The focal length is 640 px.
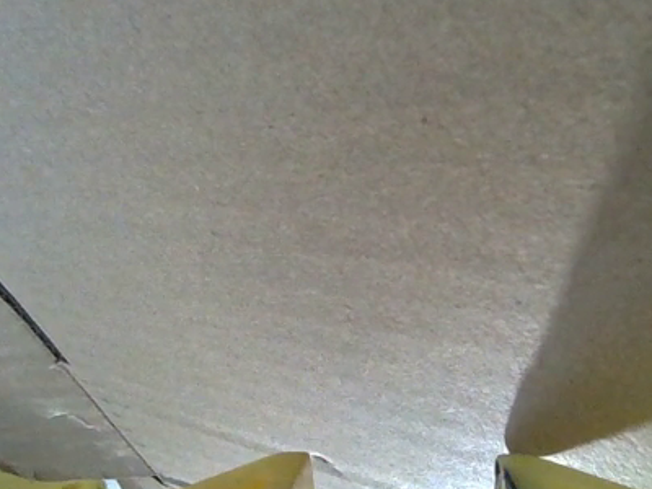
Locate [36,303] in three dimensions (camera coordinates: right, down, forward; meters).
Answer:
(-0.065, 0.013, 0.152)

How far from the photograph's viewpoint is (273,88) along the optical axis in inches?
2.63

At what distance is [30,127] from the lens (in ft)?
0.34

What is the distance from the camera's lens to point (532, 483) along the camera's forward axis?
3.02 inches

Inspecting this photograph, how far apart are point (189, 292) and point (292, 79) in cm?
5.5

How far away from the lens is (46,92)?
93 millimetres

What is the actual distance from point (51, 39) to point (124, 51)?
14 millimetres

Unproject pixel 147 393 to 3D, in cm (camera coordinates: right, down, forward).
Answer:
(-4.2, 3.5, 15.7)

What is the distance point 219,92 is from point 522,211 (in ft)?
0.12

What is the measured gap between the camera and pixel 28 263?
138 mm

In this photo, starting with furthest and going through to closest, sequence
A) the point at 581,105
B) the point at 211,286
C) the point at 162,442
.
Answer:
the point at 162,442 → the point at 211,286 → the point at 581,105

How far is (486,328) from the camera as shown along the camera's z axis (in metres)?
0.07

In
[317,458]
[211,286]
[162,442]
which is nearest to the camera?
[211,286]

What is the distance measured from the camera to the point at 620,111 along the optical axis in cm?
4.7

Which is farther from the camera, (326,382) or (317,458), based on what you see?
(317,458)

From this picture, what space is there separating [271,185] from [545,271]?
0.111ft

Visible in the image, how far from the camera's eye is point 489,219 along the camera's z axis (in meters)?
0.06

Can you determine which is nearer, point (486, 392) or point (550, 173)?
point (550, 173)

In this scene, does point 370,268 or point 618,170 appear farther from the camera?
point 370,268

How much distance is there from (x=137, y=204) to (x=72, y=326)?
6.4 cm

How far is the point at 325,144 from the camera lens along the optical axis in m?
0.07

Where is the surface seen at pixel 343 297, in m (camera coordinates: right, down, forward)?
(0.002, 0.007, 0.085)

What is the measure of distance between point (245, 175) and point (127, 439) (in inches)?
5.46
